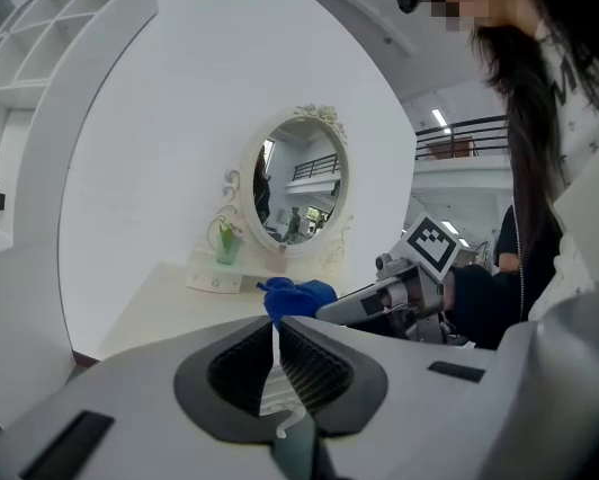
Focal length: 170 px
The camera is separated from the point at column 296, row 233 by 768mm.
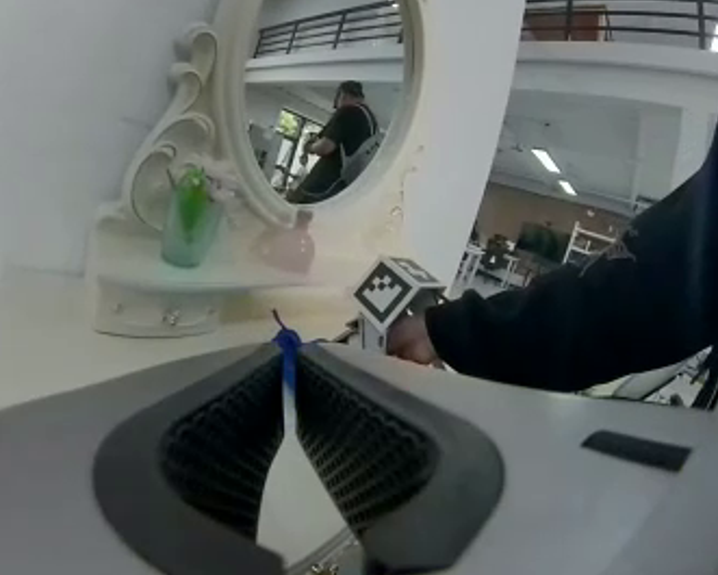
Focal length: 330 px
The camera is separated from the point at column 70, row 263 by 393mm.
